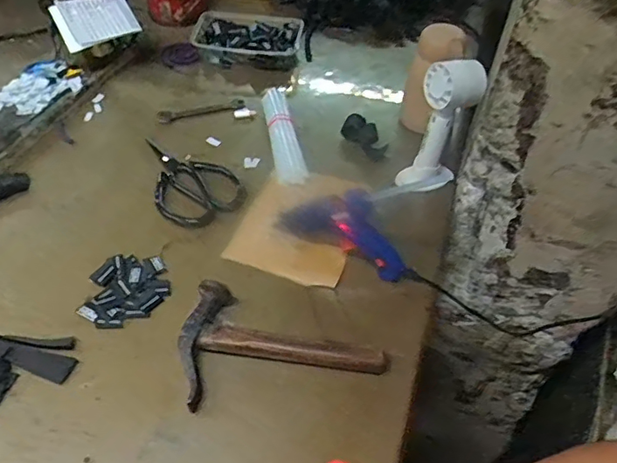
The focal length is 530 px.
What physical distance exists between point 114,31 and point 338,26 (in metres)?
0.442

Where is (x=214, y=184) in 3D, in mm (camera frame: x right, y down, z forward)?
(-116, -58, 657)

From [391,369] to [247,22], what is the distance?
0.672 meters

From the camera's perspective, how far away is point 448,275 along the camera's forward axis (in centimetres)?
71.7

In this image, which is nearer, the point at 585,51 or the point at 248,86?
the point at 585,51

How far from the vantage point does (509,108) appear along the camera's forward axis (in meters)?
0.503

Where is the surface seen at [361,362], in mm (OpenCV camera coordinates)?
(49, 120, 487)

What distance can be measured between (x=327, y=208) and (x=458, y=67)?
215mm

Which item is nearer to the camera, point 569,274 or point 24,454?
point 24,454

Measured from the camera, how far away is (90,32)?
73.5cm

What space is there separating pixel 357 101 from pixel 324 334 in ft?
1.206

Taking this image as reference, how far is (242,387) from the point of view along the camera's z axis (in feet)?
1.617

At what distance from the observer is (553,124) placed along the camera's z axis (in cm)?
49.4

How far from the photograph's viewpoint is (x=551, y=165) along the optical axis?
521 millimetres

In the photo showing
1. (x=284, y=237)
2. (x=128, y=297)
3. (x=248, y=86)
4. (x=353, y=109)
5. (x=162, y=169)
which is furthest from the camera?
(x=248, y=86)

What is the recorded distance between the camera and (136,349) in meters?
0.506

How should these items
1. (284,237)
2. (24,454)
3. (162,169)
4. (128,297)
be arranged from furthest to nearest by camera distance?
(162,169), (284,237), (128,297), (24,454)

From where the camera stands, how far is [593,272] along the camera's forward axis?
1.962ft

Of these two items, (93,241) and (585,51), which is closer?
(585,51)

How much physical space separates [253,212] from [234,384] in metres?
0.212

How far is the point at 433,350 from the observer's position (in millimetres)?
816

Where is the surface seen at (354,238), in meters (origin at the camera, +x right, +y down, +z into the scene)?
(0.048, 0.008, 0.550)

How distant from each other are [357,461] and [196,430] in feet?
0.459
